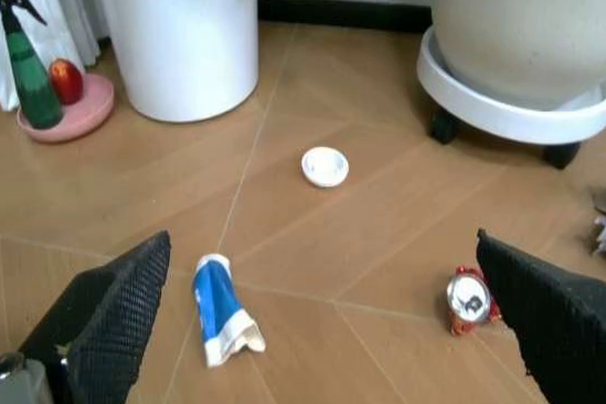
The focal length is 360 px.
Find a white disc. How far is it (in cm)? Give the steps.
Pixel: (323, 167)
Opposite edges: (301, 167), (349, 167)
Size in the image = 349 − 301 = 48 px
Actual size ≈ 9.4 cm
Distance = focal length × actual size / size in the image = 360 × 9.4 / 48 = 70.5 cm
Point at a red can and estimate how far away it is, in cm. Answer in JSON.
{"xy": [469, 297], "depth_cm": 48.2}
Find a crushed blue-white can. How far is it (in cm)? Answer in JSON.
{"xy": [223, 322], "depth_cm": 47.5}
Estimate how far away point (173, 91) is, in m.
0.781
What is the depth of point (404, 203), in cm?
66.4
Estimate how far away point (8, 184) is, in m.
0.712
